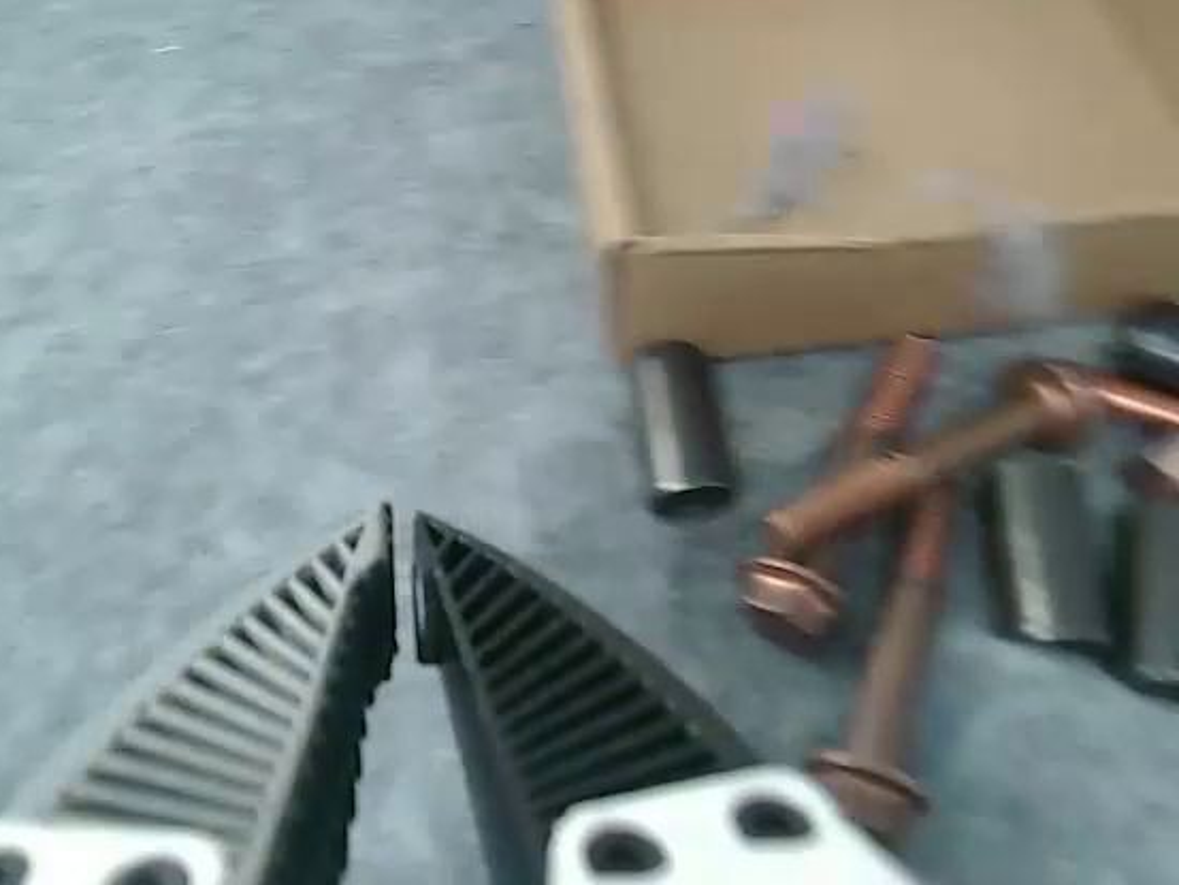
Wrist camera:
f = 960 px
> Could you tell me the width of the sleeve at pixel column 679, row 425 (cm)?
1.7cm
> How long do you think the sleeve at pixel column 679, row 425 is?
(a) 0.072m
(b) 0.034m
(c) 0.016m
(b) 0.034m
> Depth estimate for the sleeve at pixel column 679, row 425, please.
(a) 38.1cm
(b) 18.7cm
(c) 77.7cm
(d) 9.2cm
(b) 18.7cm
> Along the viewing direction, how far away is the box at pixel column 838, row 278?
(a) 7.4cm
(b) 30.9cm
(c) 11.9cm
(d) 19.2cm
(d) 19.2cm
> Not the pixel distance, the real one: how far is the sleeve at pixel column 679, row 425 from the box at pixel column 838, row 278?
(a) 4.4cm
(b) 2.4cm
(a) 4.4cm
